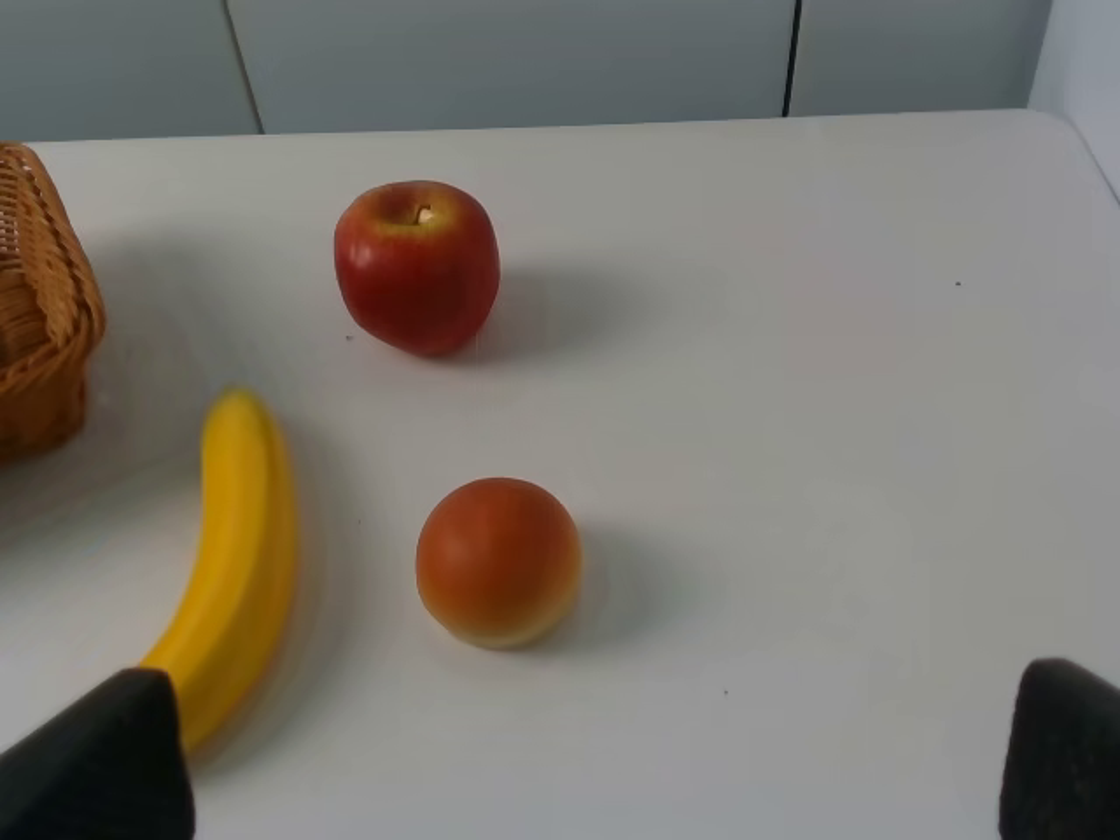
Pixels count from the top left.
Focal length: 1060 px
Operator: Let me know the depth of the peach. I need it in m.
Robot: 0.396 metres
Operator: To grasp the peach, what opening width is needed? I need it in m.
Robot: 0.065 metres
